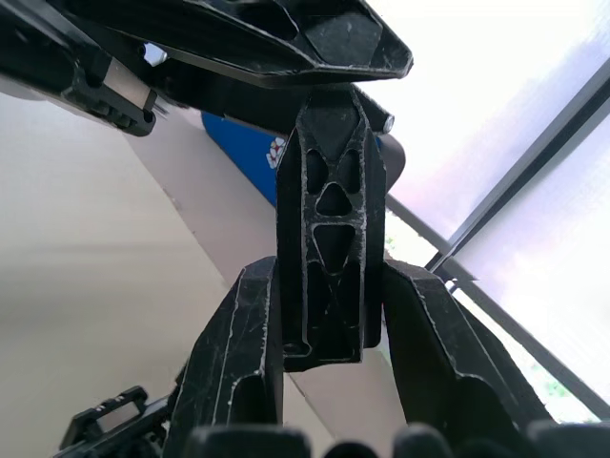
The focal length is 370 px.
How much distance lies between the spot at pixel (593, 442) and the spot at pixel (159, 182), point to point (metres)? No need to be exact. 0.53m
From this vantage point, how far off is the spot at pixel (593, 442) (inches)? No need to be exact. 2in
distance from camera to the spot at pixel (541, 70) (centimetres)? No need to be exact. 77cm
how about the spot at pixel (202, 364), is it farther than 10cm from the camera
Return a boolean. False
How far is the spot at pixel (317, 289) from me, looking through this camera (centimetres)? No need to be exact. 9cm
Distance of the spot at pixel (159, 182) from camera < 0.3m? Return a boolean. False
